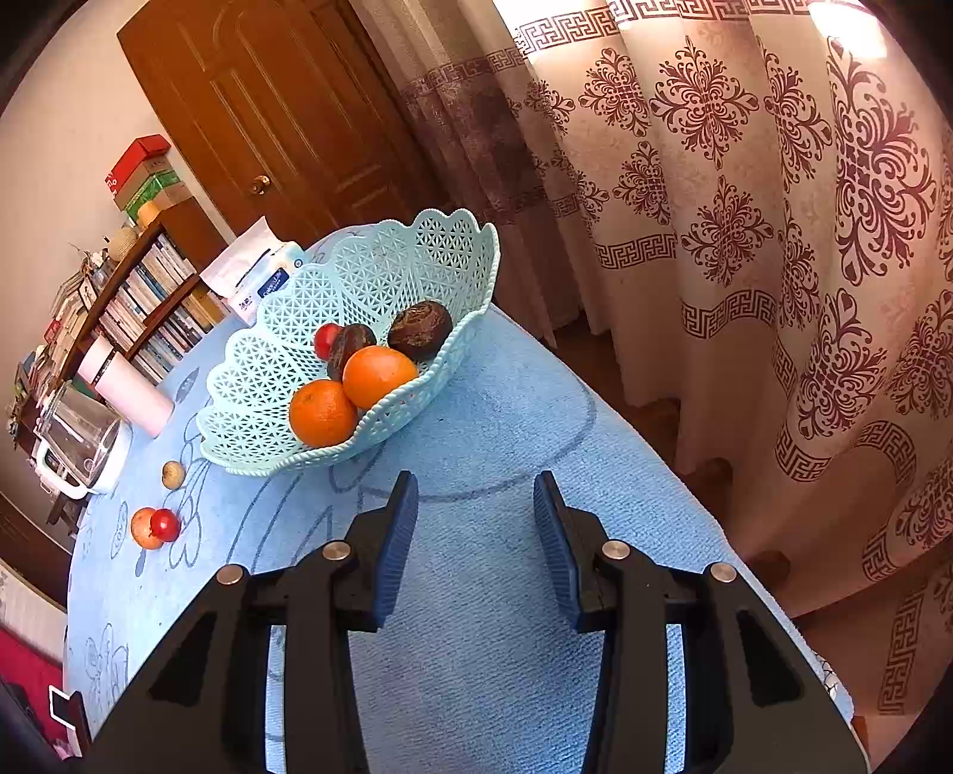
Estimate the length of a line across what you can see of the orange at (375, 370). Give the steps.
Real span ≈ 3.6 cm
Endpoints: (345, 392), (401, 353)
Span in pixels = √((401 - 345)² + (392 - 353)²) = 68 px
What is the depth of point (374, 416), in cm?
12.7
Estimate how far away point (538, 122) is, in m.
0.647
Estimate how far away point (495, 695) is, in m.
0.087
